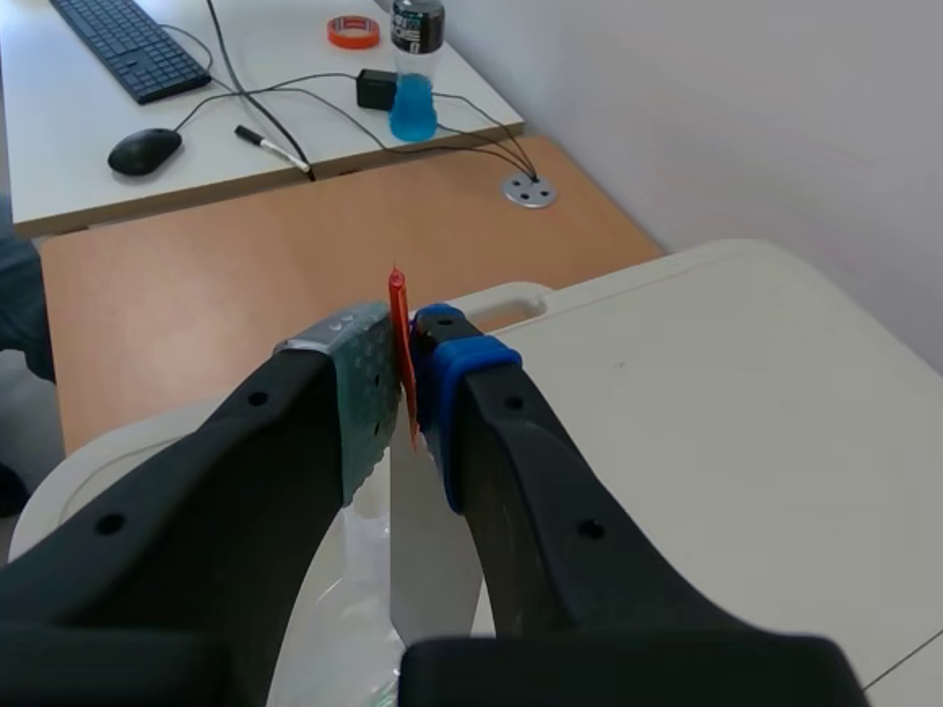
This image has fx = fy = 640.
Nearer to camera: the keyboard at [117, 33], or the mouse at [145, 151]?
The mouse
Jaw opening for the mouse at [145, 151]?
5.4 cm
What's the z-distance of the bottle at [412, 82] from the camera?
88.3 cm
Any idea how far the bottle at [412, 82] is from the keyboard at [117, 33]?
52.9 cm
